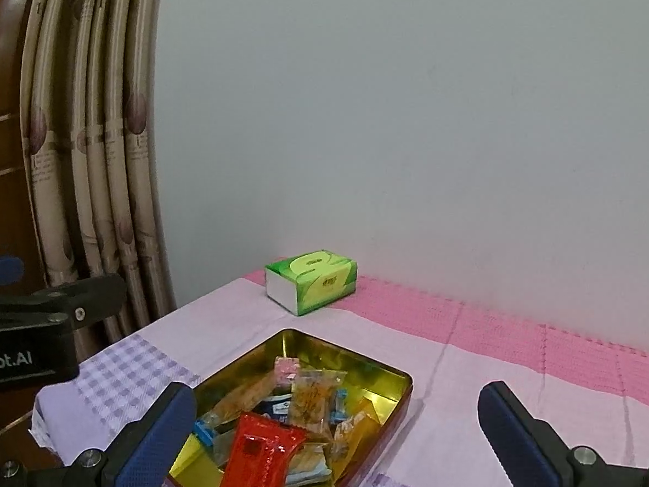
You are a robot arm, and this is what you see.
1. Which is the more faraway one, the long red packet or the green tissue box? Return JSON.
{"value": "green tissue box"}
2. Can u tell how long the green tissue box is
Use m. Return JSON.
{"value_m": 0.165}
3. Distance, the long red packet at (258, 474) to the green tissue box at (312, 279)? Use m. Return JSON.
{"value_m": 0.339}
